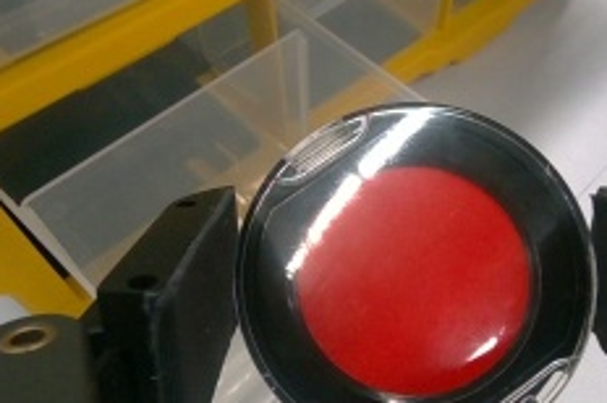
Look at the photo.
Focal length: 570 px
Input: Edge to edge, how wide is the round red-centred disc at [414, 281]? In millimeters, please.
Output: 37 mm
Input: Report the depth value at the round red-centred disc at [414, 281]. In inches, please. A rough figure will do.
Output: 4 in
